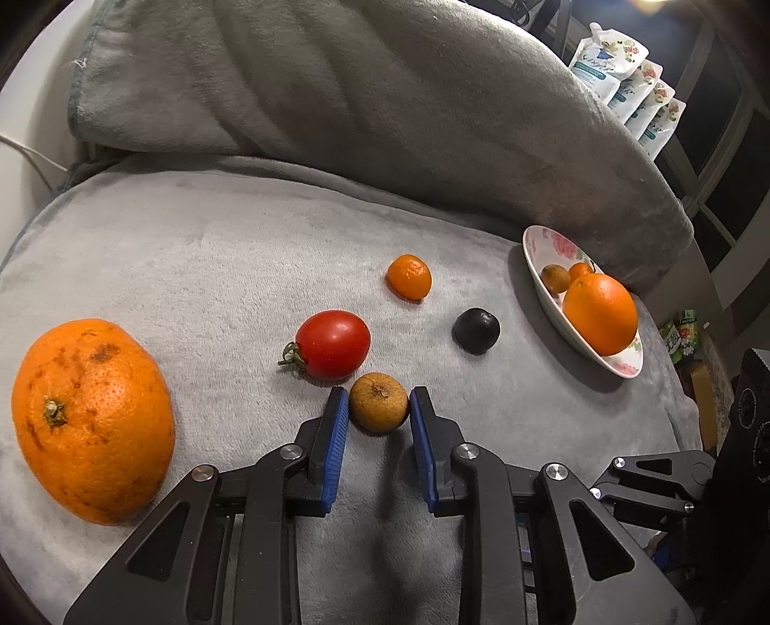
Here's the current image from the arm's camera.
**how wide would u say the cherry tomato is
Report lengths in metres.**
Somewhere near 0.032 m.

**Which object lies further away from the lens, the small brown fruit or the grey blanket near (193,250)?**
That would be the grey blanket.

